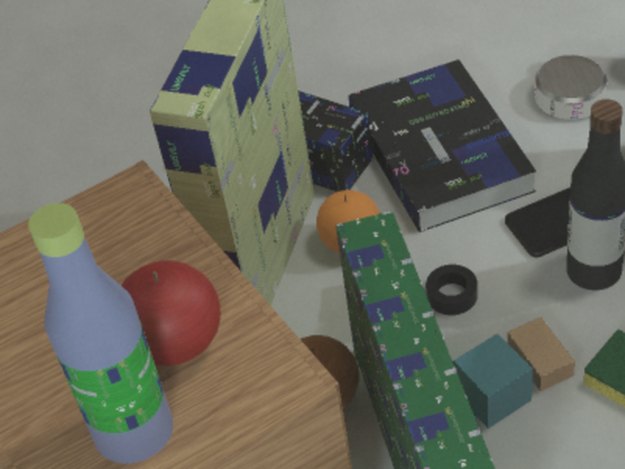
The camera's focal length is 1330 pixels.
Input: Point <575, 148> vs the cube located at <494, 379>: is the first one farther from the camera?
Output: yes
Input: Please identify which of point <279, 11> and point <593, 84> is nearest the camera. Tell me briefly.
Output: point <279, 11>
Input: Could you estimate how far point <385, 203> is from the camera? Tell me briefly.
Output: It's about 4.9 ft away.
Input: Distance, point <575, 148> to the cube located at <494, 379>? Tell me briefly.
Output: About 1.3 ft, straight-line.
